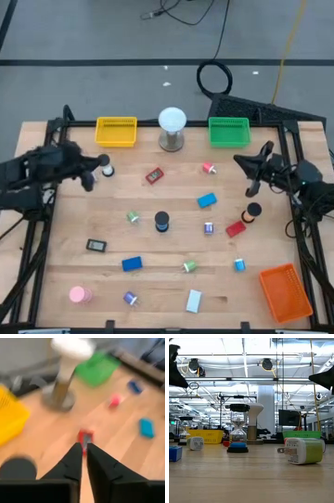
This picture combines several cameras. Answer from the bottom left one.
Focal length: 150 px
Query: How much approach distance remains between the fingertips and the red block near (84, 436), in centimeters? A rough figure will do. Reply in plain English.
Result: The forward offset of the red block near (84, 436) from the gripper's fingertips along the tool axis is 23cm.
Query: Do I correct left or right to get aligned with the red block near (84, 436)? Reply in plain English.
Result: From the hand's current position, the red block near (84, 436) is to the right.
